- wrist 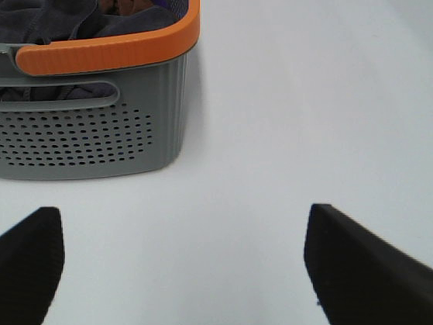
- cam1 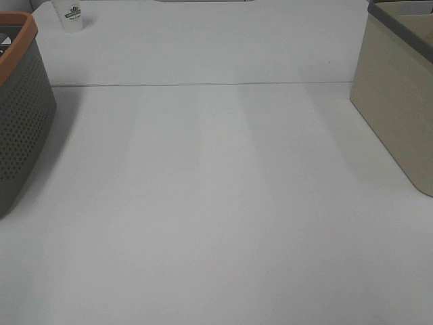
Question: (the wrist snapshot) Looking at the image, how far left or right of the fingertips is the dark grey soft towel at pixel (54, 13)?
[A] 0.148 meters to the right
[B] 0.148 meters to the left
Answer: [B] 0.148 meters to the left

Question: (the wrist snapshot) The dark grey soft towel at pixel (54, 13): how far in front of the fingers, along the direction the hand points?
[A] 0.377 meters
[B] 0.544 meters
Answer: [A] 0.377 meters

